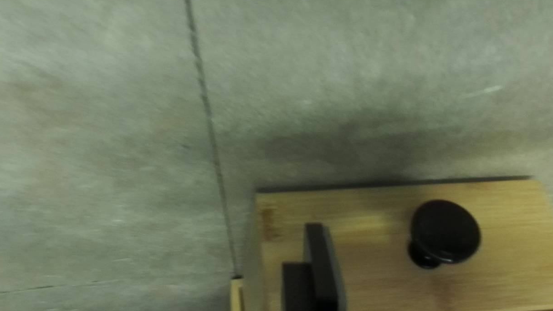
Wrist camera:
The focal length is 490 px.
<question>Width across the black knob at column 445, row 231, please. A rough figure will do.</question>
<answer>3 centimetres</answer>
